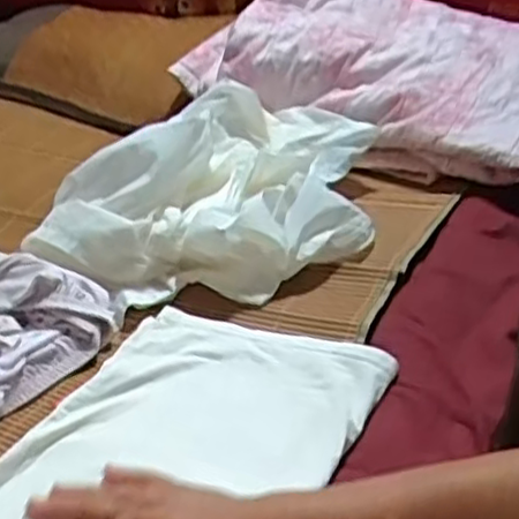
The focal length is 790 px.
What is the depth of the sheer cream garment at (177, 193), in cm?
87.0
